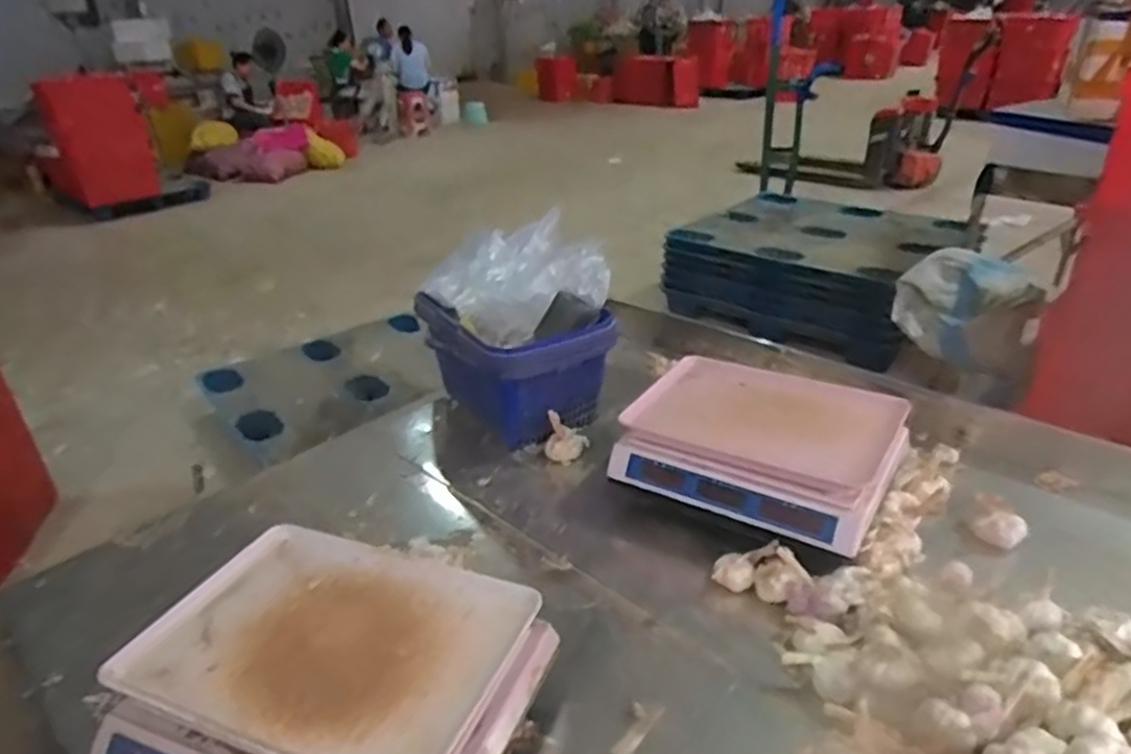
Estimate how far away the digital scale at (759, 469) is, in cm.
97.9
